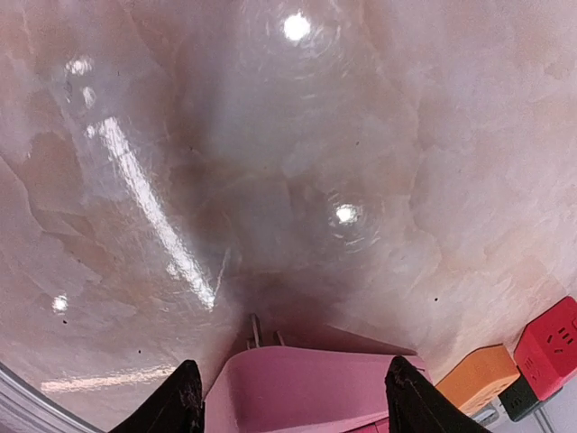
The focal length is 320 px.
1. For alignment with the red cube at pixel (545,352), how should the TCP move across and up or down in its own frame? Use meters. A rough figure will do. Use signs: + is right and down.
(0.20, 0.09)
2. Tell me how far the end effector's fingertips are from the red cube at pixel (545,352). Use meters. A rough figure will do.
0.23
